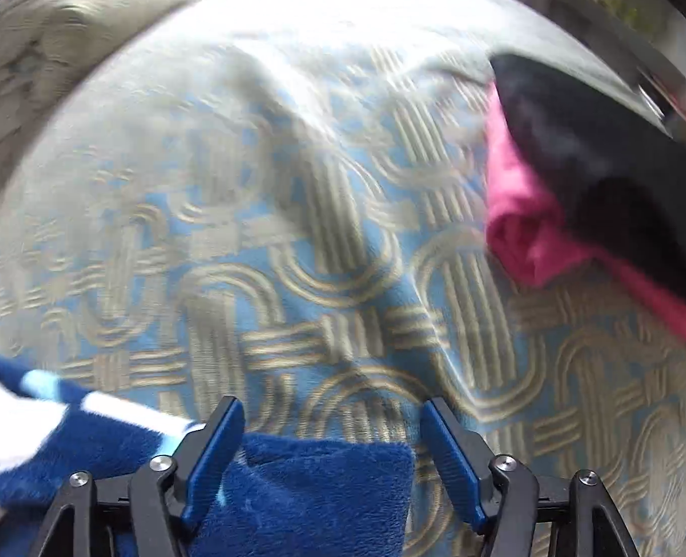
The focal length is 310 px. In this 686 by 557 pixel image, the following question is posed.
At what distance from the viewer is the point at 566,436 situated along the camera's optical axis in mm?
100

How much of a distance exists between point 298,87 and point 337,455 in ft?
0.702

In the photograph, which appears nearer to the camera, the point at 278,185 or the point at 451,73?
the point at 278,185

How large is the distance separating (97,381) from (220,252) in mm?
92

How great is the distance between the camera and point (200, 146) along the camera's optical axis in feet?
0.545

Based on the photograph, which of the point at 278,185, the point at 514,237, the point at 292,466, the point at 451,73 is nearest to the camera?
the point at 292,466

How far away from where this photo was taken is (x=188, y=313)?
0.125 m

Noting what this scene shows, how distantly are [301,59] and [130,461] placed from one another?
279 mm

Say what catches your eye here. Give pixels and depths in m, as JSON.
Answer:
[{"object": "pants", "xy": [310, 510], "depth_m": 0.086}]

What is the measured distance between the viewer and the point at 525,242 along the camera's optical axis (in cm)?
12.1

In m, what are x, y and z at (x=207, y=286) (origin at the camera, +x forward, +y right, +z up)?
(0.130, -0.060, -0.003)

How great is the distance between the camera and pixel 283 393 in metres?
0.111

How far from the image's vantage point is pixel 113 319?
12.5cm

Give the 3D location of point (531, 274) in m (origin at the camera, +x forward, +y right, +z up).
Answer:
(0.121, 0.084, 0.004)

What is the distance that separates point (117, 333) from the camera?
12.2 centimetres

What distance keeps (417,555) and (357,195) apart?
16.1 cm

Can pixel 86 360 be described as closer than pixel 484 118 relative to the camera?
Yes

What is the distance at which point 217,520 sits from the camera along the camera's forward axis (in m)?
0.081
